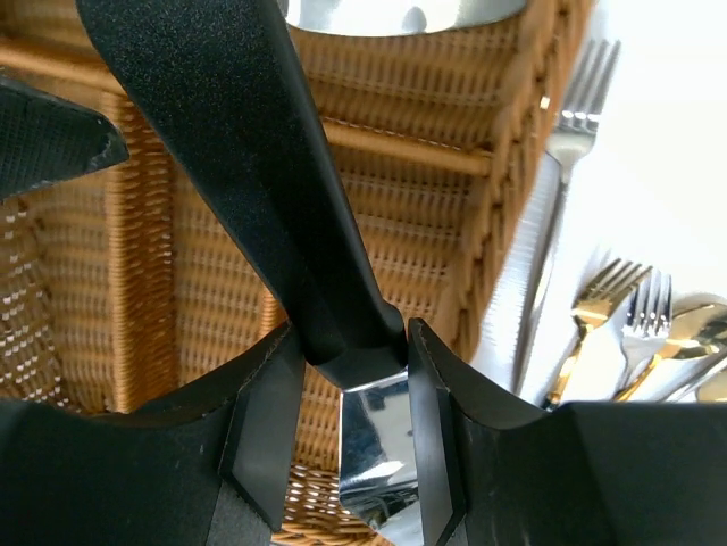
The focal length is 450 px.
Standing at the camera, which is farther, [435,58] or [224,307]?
[224,307]

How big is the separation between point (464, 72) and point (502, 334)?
157 millimetres

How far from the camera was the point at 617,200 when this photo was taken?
0.785 ft

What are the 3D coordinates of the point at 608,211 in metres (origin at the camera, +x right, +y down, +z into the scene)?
(0.128, -0.032, 0.242)

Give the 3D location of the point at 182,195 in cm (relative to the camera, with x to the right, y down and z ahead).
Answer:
(-11.3, -4.4, 26.3)

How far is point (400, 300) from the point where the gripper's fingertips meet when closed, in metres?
0.126

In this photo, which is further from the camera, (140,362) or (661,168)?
(140,362)

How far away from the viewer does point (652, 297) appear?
25.5cm

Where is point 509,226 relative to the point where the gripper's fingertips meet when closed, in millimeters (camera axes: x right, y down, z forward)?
(64, -37, 43)

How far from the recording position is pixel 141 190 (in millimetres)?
235

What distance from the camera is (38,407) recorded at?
0.035 meters

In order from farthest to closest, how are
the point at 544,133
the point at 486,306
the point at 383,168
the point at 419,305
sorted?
the point at 419,305 → the point at 383,168 → the point at 486,306 → the point at 544,133

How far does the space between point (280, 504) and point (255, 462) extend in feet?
0.100

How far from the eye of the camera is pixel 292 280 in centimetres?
11.5

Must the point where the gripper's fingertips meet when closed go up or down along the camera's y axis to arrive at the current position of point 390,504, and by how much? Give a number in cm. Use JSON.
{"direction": "down", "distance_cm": 7.0}

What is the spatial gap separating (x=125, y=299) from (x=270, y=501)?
0.628ft

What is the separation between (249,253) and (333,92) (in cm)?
15.2

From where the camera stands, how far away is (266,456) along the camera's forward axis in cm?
9.2

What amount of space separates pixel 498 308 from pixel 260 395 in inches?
8.36

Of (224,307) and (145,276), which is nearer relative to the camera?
(145,276)

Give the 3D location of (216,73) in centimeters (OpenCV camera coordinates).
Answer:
(-2.9, -3.6, 8.1)

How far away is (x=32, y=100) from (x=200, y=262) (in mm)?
187

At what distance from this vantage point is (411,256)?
0.260 m

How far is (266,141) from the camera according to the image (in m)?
0.091

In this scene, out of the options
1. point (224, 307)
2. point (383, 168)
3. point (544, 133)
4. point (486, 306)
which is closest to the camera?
point (544, 133)

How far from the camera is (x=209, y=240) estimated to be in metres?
0.273

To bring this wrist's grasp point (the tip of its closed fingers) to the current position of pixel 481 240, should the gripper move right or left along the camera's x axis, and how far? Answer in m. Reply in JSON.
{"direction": "right", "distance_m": 0.054}
